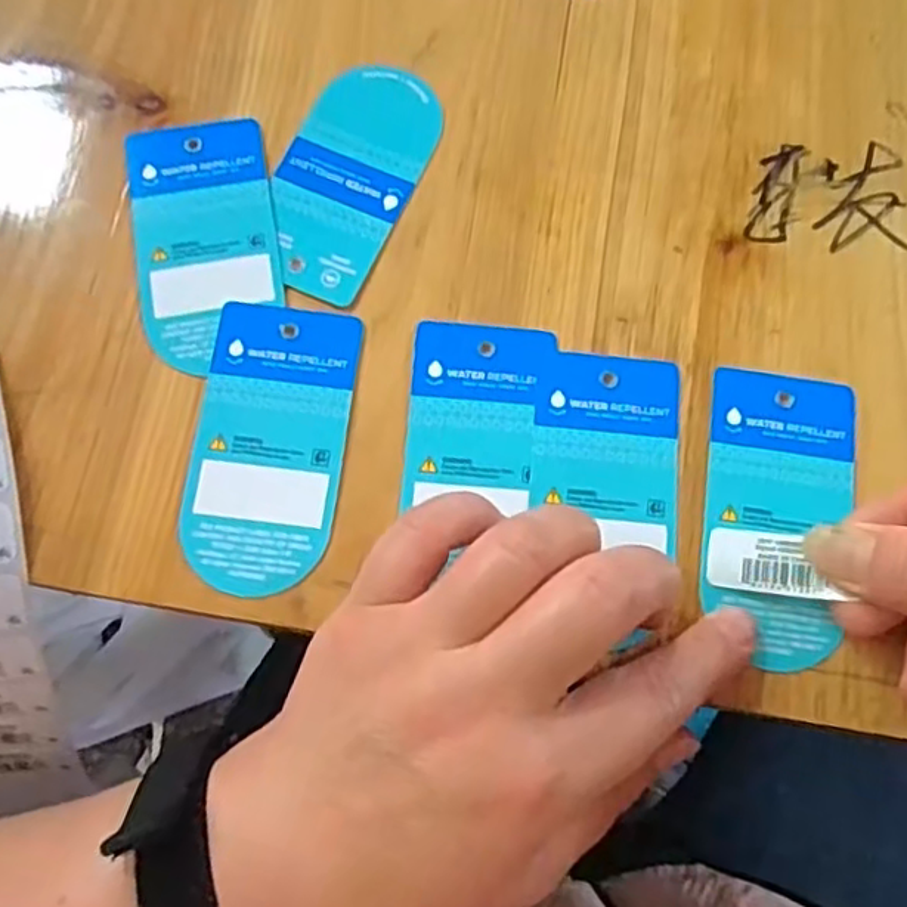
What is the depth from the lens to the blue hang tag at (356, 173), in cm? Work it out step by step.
Edges: (405, 70), (289, 288)
Physical span across the line of sight ≈ 8.6 cm
Span in the image = √((405 − 289)² + (288 − 70)²) = 247 px
Focal length ≈ 820 px
Depth = focal length × physical span ÷ span in the image = 820 × 8.6 ÷ 247 = 28.6 cm
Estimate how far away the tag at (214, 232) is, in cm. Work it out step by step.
Edges: (178, 126), (206, 376)
Physical span across the line of sight ≈ 8.5 cm
Span in the image = √((206 − 178)² + (376 − 126)²) = 252 px
Depth = focal length × physical span ÷ span in the image = 820 × 8.5 ÷ 252 = 27.7 cm
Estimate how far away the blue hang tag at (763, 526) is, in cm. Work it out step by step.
Edges: (787, 375), (767, 671)
Physical span across the line of sight ≈ 9.3 cm
Span in the image = √((787 − 767)² + (671 − 375)²) = 297 px
Depth = focal length × physical span ÷ span in the image = 820 × 9.3 ÷ 297 = 25.7 cm
